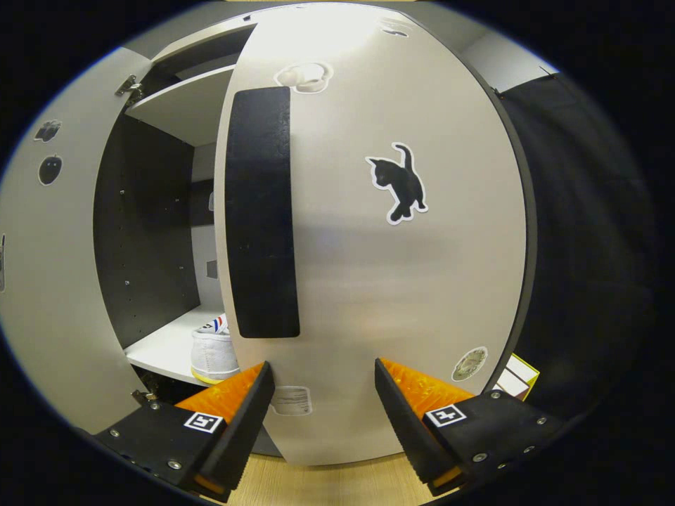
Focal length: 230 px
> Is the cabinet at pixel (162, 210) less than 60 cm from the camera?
Yes.
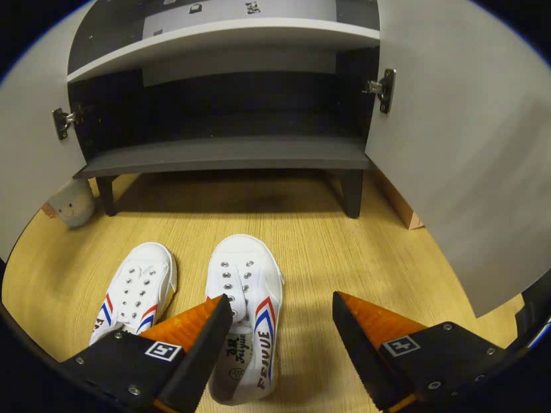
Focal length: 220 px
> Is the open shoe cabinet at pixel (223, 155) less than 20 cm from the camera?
No.
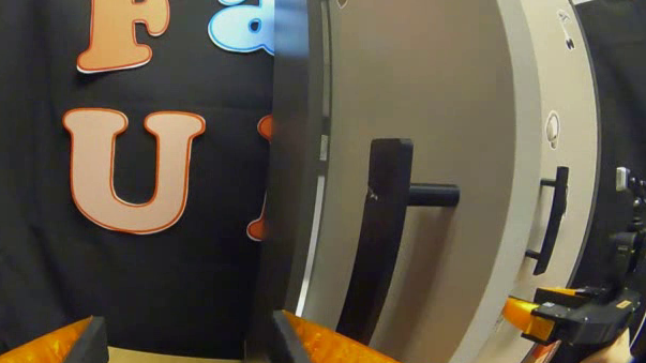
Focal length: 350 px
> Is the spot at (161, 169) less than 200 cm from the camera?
Yes.
